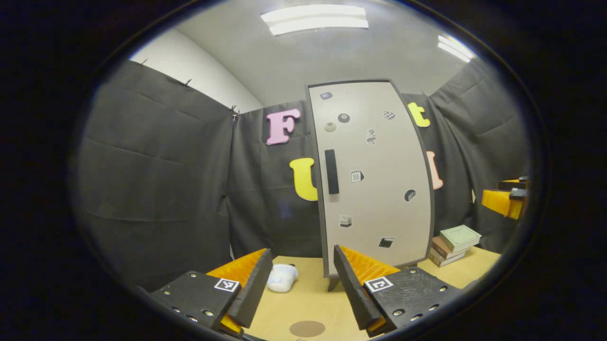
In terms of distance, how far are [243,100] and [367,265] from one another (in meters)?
2.89

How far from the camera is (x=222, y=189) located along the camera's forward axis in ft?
3.53

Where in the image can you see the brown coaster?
[307,328]

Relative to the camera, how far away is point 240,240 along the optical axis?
1010 mm

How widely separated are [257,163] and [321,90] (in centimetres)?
78.9

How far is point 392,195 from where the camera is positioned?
1.323ft

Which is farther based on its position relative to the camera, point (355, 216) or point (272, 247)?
point (272, 247)

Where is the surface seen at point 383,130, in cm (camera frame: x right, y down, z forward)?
(27.9, -16.3, 45.1)

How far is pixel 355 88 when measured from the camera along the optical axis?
0.52 meters

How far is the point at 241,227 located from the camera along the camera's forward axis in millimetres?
1030

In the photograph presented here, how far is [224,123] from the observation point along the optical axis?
48.46 inches

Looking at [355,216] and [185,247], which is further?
[185,247]

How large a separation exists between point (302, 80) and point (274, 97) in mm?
805

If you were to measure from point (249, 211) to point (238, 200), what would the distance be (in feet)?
0.44

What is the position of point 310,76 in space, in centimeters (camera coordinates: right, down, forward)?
(14.4, -192.0, 218.0)

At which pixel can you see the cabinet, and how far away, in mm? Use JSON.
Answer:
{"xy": [374, 180], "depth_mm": 430}

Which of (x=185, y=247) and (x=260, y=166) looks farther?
(x=260, y=166)

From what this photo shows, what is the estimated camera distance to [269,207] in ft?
3.39

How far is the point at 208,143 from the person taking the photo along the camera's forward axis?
102.8cm
